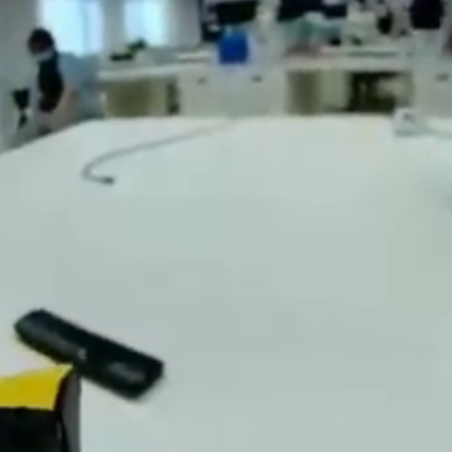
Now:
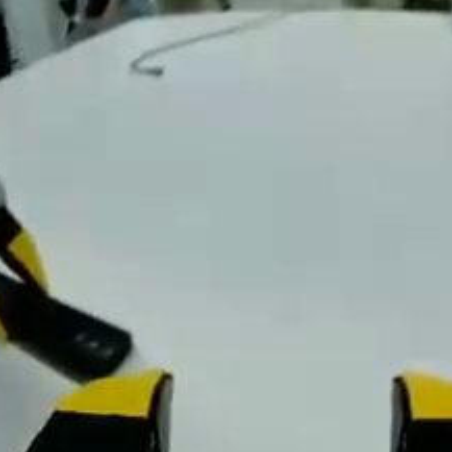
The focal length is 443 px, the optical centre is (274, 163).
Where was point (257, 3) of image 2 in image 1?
[205, 107]
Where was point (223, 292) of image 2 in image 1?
[178, 397]
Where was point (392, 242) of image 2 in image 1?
[335, 347]
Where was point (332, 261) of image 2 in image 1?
[278, 366]
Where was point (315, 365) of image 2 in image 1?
out of view
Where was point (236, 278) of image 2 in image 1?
[189, 383]
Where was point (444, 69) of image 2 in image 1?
[385, 174]
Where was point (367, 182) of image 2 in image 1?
[310, 290]
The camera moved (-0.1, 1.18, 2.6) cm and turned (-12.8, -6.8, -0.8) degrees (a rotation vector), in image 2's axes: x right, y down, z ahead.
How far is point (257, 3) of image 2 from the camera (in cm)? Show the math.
In image 1: (205, 107)
Lens distortion: too large to triangulate
Depth by eye ≈ 272.3 cm
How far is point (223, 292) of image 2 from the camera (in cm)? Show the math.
In image 1: (178, 397)
Lens distortion: too large to triangulate
Depth by eye ≈ 27.2 cm
